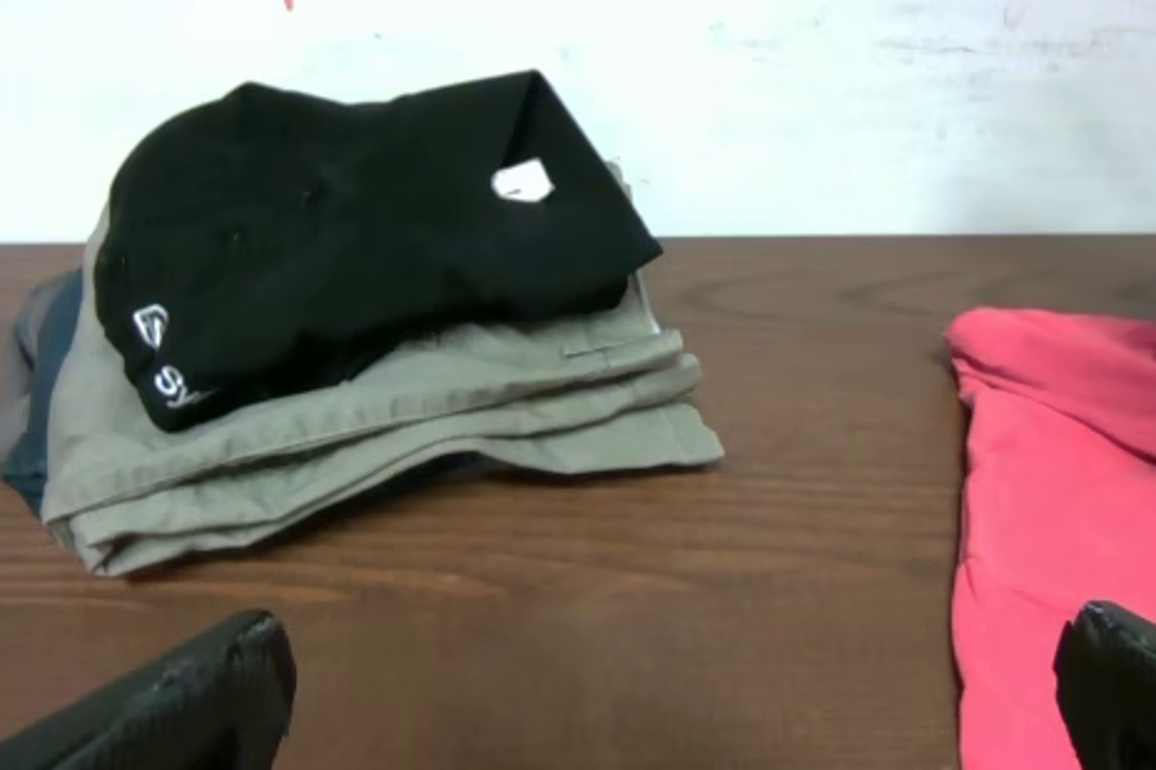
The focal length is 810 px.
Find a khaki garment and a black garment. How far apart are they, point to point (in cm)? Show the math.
Khaki garment: pixel (541, 397), depth ~ 35.4 cm
Black garment: pixel (315, 232), depth ~ 33.6 cm
Gap across the image ~ 11.5 cm
Depth gap = 35.4 - 33.6 = 1.8 cm
Distance = sqrt(gap across the image**2 + depth gap**2) = sqrt(11.5**2 + 1.8**2) = 11.6 cm
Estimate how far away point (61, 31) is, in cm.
52.0
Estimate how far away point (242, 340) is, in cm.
30.7
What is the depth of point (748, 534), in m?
0.35
